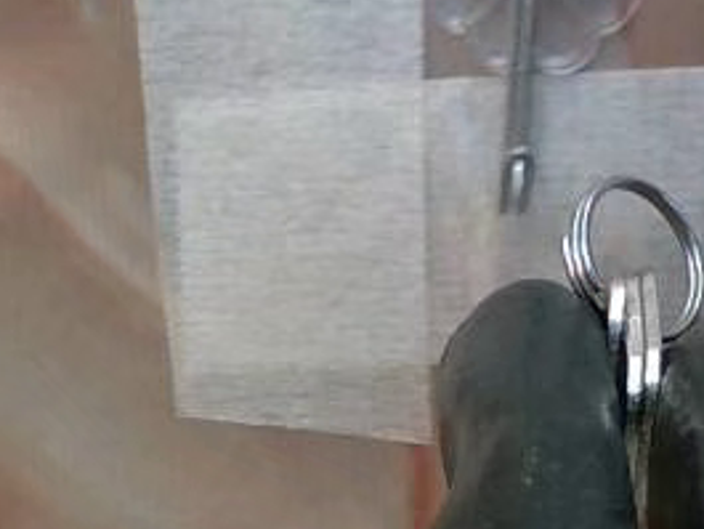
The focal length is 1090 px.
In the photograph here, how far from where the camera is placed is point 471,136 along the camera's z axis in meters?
0.112

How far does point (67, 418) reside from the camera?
14.0 cm

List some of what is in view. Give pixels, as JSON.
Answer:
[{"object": "key ring", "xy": [638, 253]}, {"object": "clear adhesive hook", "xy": [535, 14]}]

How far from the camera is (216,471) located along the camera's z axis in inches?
5.31

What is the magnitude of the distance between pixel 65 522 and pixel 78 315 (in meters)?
0.030

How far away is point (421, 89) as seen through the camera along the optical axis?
0.113m

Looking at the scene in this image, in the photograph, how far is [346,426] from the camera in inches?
4.99

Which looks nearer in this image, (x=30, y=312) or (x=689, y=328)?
(x=689, y=328)

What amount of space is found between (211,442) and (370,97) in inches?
1.87

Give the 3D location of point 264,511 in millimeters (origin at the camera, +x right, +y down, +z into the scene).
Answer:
(-11, 30, 135)

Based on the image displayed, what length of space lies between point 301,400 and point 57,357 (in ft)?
0.102

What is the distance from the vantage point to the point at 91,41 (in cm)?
12.3

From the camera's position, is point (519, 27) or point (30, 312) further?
point (30, 312)

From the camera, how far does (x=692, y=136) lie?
10.6 cm

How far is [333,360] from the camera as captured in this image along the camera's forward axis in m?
0.125

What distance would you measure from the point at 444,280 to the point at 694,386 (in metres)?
0.035

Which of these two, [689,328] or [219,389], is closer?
[689,328]

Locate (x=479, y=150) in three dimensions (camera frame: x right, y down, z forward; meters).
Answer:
(0.013, -0.012, 0.112)
